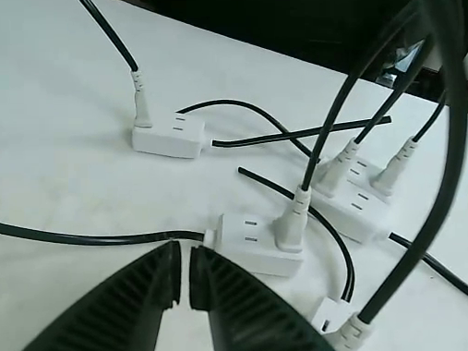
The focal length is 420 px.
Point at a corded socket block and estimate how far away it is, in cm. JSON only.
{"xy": [243, 238], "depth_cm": 22.8}
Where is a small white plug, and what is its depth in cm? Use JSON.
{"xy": [384, 183], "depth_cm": 27.2}
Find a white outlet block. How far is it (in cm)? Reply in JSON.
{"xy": [358, 211], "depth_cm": 25.9}
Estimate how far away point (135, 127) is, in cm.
28.0
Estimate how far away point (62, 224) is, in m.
0.238
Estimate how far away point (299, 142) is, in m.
0.316
